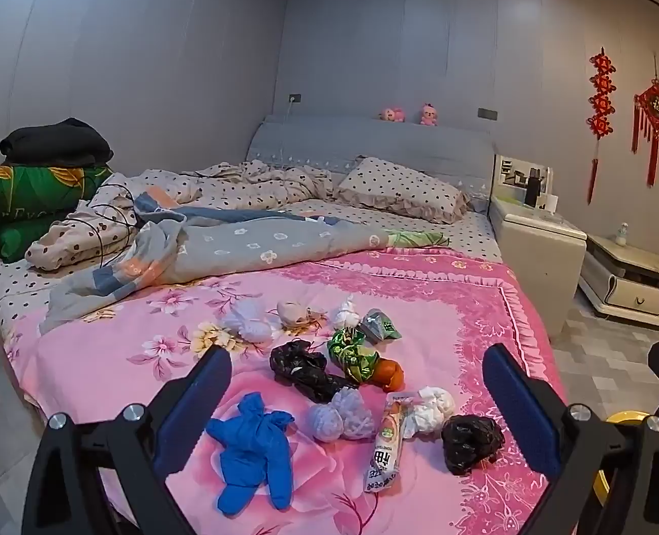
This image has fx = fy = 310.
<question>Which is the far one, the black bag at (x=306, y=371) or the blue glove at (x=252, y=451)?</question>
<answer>black bag</answer>
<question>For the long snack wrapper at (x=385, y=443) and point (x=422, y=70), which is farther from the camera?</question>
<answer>point (x=422, y=70)</answer>
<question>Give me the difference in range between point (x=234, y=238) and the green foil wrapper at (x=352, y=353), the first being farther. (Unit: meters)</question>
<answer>0.49</answer>
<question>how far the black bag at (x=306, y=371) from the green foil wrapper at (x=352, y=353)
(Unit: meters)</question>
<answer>0.07</answer>
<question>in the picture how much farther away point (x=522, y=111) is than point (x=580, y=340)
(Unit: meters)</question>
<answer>0.58</answer>
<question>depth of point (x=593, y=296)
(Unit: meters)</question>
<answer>1.65</answer>
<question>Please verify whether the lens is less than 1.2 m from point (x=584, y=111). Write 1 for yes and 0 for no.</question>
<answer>0</answer>
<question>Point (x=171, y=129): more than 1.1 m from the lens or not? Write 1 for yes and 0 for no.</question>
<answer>1</answer>
